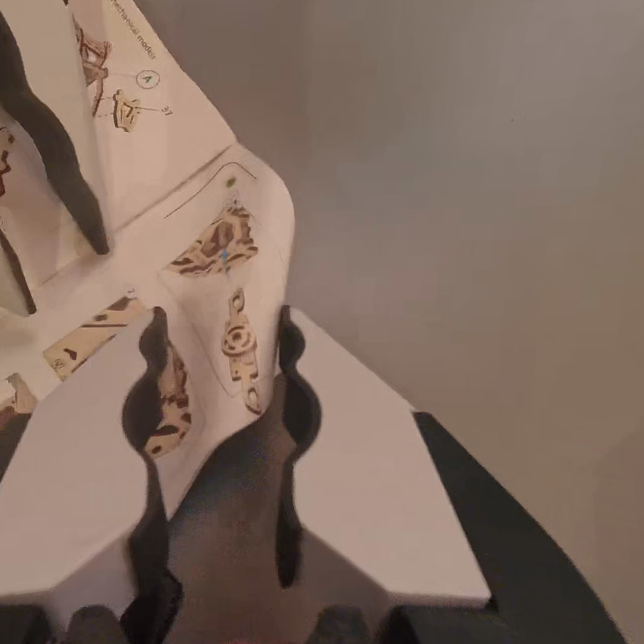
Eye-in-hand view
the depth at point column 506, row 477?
approximately 15.7 cm
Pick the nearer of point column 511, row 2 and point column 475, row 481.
point column 475, row 481
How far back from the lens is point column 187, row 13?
approximately 18.3 cm
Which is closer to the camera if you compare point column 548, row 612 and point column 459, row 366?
point column 548, row 612
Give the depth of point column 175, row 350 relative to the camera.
approximately 14.7 cm
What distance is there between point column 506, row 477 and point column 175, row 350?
approximately 10.9 cm
